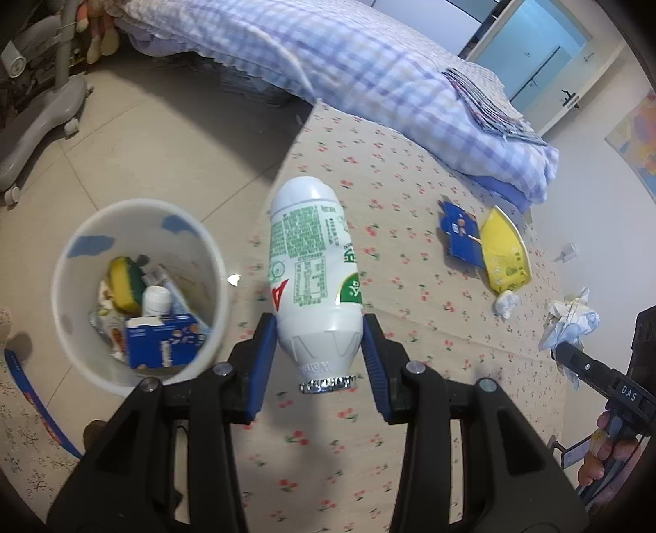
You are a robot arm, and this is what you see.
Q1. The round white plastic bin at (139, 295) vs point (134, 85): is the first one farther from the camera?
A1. no

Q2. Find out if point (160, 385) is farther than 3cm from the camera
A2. yes

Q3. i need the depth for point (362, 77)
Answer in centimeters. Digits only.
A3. 38.5

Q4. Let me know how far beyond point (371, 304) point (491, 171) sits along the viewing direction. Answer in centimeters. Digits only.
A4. 11.8

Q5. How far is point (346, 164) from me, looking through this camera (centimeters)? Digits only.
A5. 30.5

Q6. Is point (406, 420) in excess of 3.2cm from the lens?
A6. yes

